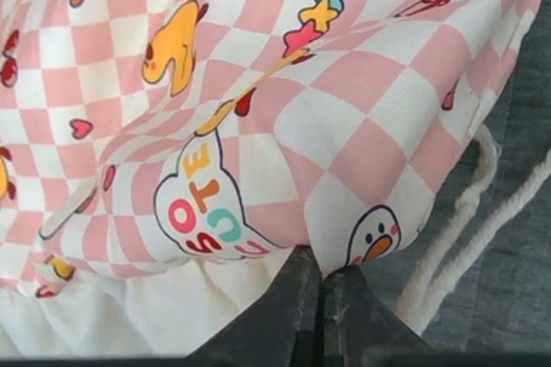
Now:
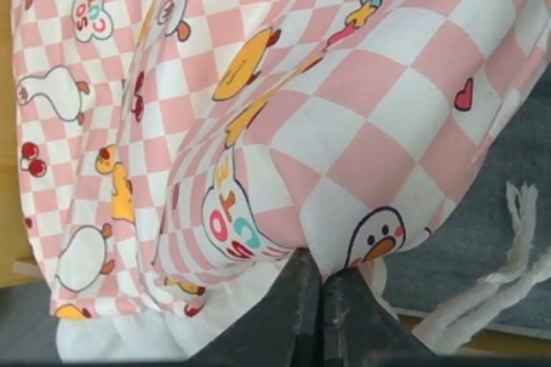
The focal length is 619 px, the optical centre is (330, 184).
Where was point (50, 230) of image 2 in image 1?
out of view
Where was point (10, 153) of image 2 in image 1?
out of view
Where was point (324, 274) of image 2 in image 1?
on the gripper
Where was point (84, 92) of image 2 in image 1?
out of view
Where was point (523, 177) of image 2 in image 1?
hidden
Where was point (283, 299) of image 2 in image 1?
on the gripper
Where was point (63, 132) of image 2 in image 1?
out of view
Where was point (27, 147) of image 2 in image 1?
out of view
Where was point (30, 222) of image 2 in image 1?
out of view
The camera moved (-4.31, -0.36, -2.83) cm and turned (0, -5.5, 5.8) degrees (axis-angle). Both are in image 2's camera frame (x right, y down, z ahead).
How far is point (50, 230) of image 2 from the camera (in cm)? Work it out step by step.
In image 1: out of view, so can't triangulate
Depth by eye ≈ 43.5 cm
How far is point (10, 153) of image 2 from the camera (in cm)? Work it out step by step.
In image 1: out of view, so can't triangulate
Depth by eye ≈ 45.7 cm
